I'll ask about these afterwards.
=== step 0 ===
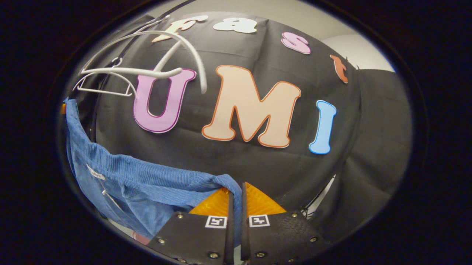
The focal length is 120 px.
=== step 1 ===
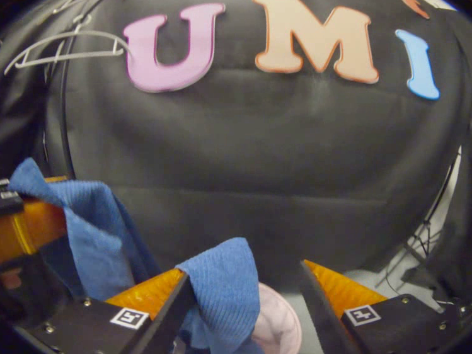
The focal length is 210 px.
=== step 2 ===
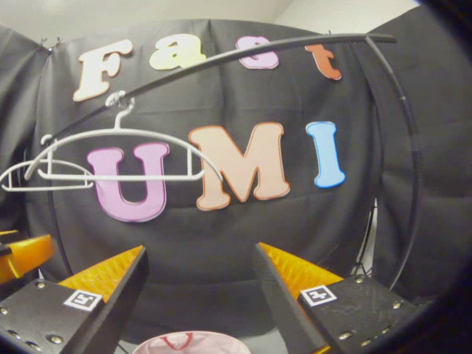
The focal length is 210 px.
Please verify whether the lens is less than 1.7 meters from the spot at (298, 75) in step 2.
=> yes
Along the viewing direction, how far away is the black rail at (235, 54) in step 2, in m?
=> The depth is 0.244 meters.
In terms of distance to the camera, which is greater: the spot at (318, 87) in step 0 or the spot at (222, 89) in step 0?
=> The spot at (318, 87) in step 0 is the more distant one.
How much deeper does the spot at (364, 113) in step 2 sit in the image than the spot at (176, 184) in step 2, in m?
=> I'd say 0.190 meters.
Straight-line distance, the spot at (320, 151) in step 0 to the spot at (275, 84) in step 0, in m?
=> Around 0.399 meters.
